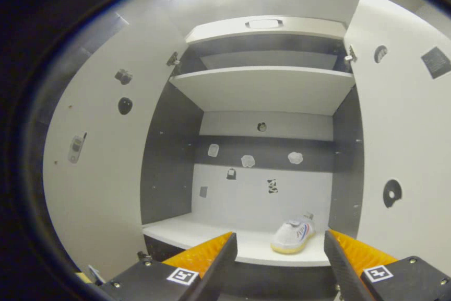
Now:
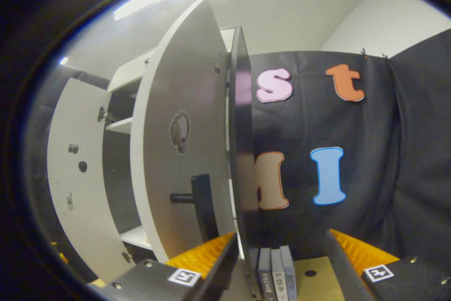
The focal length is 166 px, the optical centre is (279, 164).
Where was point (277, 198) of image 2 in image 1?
hidden
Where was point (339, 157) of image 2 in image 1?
hidden
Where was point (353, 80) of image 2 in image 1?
hidden
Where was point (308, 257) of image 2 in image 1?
hidden
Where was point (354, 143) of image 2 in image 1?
hidden
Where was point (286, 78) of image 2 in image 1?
hidden
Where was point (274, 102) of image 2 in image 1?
hidden
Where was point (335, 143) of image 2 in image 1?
hidden
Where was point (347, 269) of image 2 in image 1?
on the gripper
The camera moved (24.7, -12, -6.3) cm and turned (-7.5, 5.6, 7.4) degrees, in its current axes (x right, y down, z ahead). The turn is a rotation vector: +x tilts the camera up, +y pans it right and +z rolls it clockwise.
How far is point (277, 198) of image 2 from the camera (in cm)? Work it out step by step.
In image 1: hidden, so can't triangulate
Depth by eye ≈ 81.1 cm
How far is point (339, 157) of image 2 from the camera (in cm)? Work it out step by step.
In image 1: hidden, so can't triangulate
Depth by eye ≈ 78.7 cm
